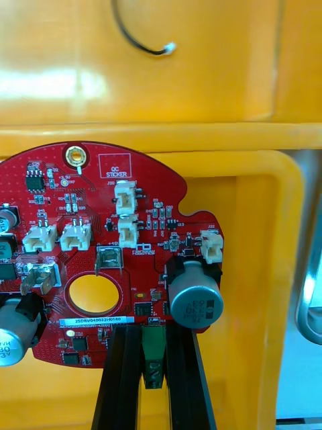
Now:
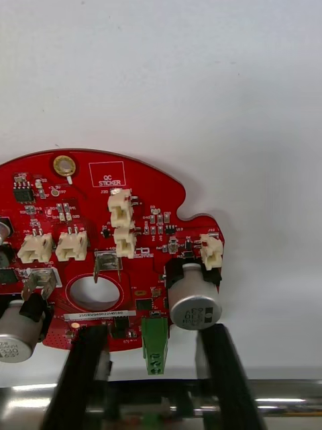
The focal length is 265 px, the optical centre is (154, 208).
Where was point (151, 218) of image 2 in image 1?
moved
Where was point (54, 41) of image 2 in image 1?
out of view
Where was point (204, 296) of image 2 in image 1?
moved
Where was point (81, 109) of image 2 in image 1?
out of view
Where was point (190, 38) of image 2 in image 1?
out of view
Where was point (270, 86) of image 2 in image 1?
out of view
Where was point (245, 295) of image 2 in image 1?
out of view
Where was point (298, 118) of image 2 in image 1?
out of view
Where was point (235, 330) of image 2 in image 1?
out of view
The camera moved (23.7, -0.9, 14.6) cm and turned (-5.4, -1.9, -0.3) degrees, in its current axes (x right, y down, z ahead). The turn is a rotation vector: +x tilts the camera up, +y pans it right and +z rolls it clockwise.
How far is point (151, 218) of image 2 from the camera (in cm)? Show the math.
In image 1: it moved, so can't triangulate
Depth by eye ≈ 8.0 cm
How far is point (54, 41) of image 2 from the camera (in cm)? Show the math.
In image 1: out of view, so can't triangulate
Depth by eye ≈ 7.4 cm
